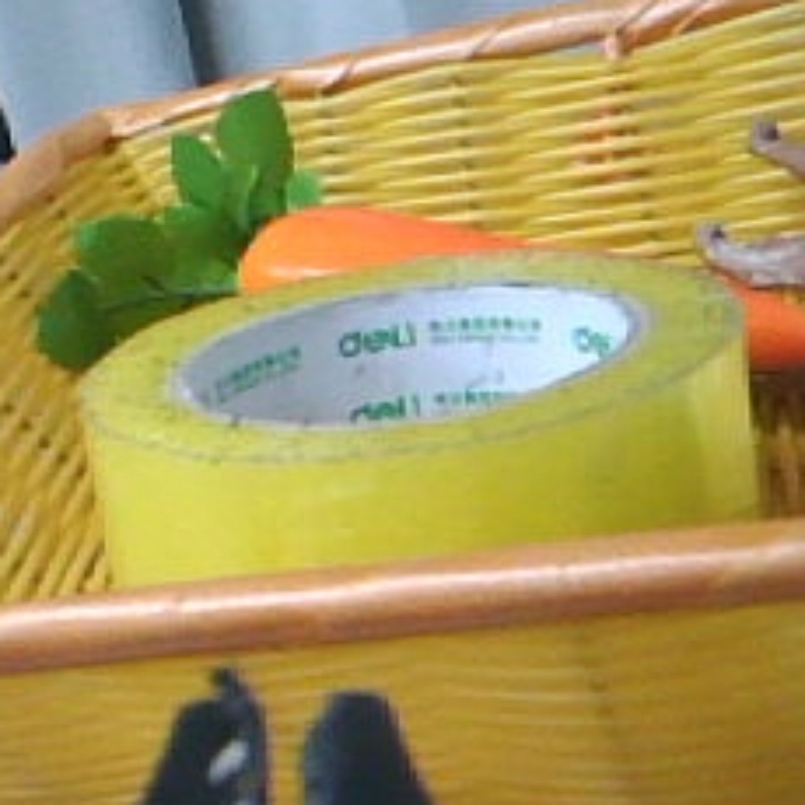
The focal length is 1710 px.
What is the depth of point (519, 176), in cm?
44.9
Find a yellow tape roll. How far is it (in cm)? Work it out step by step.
Pixel: (586, 432)
Edges: (94, 449), (743, 369)
Size in pixels = √((743 − 94)² + (449 − 369)²) = 654 px
Actual size ≈ 10.1 cm
Depth = focal length × actual size / size in pixels = 1710 × 10.1 / 654 = 26.4 cm
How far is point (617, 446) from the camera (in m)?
0.243
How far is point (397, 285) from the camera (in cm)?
33.0
